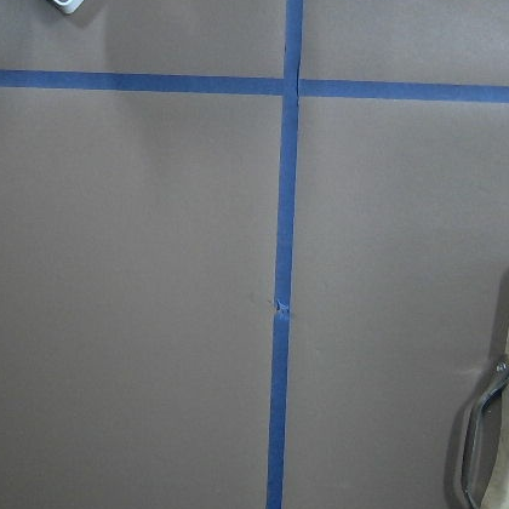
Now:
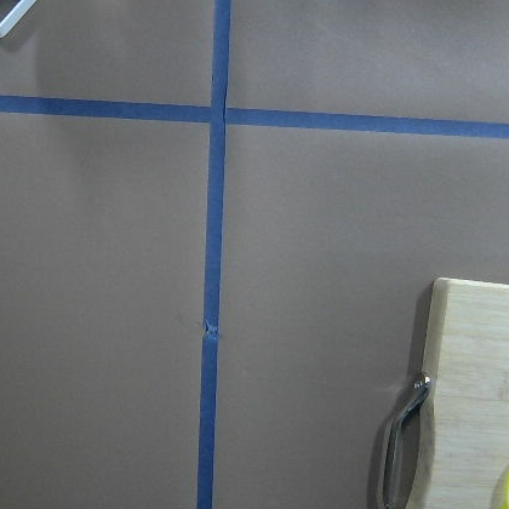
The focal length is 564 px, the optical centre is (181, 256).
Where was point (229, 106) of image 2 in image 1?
[303, 77]
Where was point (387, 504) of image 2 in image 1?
[465, 490]
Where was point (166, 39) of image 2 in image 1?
[237, 9]
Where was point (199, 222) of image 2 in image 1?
[270, 198]
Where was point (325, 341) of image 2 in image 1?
[401, 321]
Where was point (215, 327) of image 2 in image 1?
[286, 306]
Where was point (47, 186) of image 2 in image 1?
[117, 162]
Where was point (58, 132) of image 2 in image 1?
[128, 108]
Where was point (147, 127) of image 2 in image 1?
[217, 101]
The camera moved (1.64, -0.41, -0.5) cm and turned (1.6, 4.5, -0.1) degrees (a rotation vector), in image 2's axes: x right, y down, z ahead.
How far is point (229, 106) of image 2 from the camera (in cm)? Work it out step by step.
Same point in image 1: (303, 77)
Lens distortion: small
Without the rotation = (303, 77) rotated by (-1.6, -4.5, 0.1) degrees = (257, 97)
Shift in x = 257 − 229 = 28 px
Pixels from centre = 257 − 181 = 76 px
Depth = (focal length × move right − pixels from centre × move ahead) ÷ shift = (564 × 1.64 − 76 × (-0.5)) ÷ 28 = (924.96 − (-38)) ÷ 28 = 962.96 ÷ 28 = 34.4 cm
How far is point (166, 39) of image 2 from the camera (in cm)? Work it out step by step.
Same point in image 1: (237, 9)
Lens distortion: small
Without the rotation = (237, 9) rotated by (-1.6, -4.5, 0.1) degrees = (193, 29)
Shift in x = 193 − 166 = 27 px
Pixels from centre = 193 − 181 = 12 px
Depth = (focal length × move right − pixels from centre × move ahead) ÷ shift = (564 × 1.64 − 12 × (-0.5)) ÷ 27 = (924.96 − (-6)) ÷ 27 = 930.96 ÷ 27 = 34.5 cm
